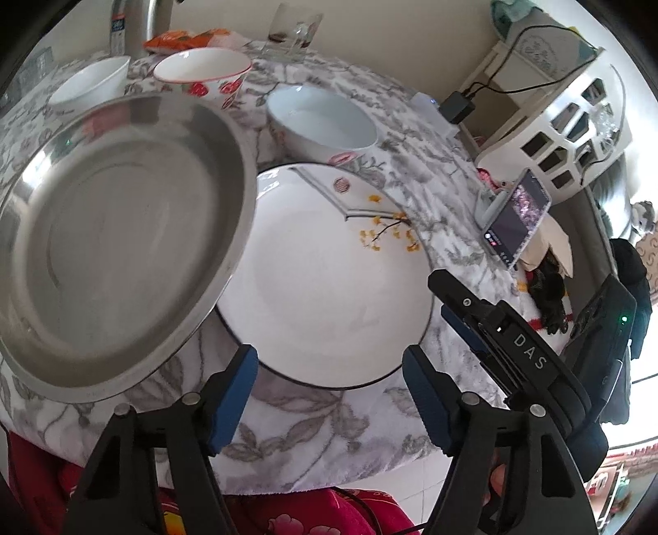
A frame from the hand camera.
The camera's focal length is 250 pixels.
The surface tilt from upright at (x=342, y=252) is 88 degrees.
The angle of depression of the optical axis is 59 degrees.
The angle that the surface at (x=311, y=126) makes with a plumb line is 78 degrees.
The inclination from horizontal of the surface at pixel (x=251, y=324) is 47 degrees.
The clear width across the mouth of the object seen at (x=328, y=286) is 0.173 meters.
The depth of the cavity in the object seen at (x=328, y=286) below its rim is 0.025 meters.
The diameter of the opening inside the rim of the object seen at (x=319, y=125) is 0.109 meters.
